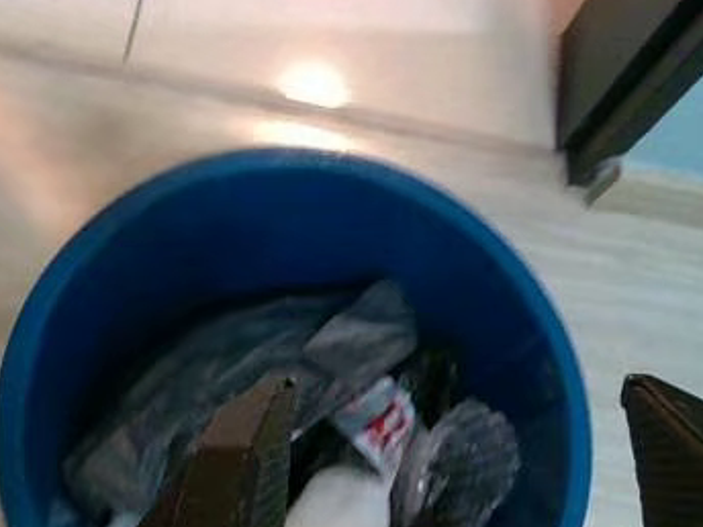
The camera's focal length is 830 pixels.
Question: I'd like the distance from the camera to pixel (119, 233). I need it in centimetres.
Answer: 43.3

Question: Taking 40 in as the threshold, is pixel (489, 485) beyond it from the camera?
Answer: no

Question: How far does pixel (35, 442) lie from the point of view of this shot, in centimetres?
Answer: 38.3

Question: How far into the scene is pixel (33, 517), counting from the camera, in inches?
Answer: 14.1

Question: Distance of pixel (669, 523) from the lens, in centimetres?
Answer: 9.2

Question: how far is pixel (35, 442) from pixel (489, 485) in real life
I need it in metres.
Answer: 0.254

